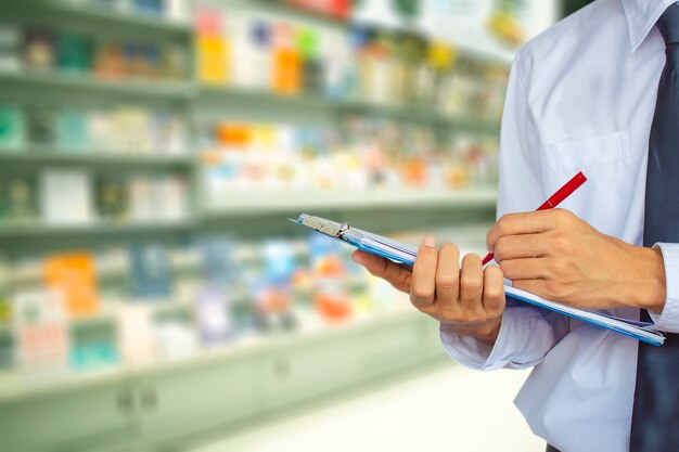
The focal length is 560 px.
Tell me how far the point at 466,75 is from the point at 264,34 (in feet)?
6.91

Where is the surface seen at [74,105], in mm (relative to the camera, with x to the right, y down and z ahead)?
(-1429, -649, 3014)

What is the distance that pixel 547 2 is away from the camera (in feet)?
16.1

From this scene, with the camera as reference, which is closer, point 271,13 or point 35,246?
point 35,246

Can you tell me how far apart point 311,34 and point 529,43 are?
3075mm

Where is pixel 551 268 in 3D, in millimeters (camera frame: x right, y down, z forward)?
(273, 54, 721)

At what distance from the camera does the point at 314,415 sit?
3.47 m

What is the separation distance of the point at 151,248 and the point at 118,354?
58cm

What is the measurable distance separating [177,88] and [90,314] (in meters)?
1.27

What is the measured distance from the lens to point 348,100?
3934 millimetres

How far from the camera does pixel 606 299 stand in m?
0.73

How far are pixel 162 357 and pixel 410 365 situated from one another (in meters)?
2.00

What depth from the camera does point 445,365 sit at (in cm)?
445

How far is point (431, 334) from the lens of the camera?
4473mm

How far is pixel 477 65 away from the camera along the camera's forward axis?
16.8 feet

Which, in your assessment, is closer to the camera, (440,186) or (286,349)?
(286,349)

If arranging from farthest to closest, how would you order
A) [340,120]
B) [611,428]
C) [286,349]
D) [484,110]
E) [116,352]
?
[484,110] → [340,120] → [286,349] → [116,352] → [611,428]

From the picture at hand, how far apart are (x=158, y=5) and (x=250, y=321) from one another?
1.86 metres

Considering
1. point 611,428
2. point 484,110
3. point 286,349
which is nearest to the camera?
point 611,428

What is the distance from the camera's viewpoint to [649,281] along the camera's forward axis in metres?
0.72

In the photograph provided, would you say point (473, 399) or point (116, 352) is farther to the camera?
point (473, 399)

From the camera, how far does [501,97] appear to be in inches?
212

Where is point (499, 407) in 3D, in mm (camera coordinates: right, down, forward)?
(1023, 1159, 3578)
